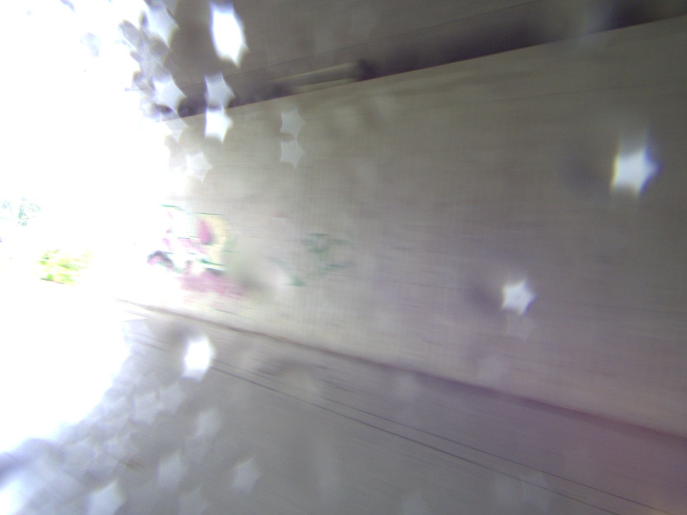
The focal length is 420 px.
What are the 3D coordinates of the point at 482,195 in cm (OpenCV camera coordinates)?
(181, -78, 569)

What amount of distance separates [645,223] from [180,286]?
7.39 m

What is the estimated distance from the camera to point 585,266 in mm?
5138

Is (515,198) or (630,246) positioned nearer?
(630,246)

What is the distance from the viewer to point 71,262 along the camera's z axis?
38.6 feet

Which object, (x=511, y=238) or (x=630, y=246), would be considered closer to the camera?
(x=630, y=246)

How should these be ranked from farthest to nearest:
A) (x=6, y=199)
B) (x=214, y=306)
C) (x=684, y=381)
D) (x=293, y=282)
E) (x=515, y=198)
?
(x=6, y=199)
(x=214, y=306)
(x=293, y=282)
(x=515, y=198)
(x=684, y=381)

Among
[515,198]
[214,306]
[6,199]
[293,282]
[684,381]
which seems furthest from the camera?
[6,199]

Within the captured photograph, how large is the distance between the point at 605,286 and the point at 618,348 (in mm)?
672

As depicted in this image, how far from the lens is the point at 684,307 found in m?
4.69

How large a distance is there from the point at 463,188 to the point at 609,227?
1.72m

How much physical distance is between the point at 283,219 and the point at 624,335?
493 centimetres

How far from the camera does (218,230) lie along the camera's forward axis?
25.6 feet

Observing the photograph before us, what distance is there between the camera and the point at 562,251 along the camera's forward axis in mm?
5246

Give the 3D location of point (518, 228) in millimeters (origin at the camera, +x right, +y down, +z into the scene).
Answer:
(2183, -351, 5492)

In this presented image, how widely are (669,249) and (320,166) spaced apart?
4.59m

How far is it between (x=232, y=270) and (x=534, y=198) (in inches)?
197

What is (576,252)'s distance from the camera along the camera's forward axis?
5.20 meters

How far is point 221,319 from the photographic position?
764 cm

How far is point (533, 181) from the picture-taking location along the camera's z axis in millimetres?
5445

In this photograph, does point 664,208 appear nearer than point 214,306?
Yes

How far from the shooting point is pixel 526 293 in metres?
5.38

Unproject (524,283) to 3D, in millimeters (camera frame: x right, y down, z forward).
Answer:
(2231, 316, 5413)
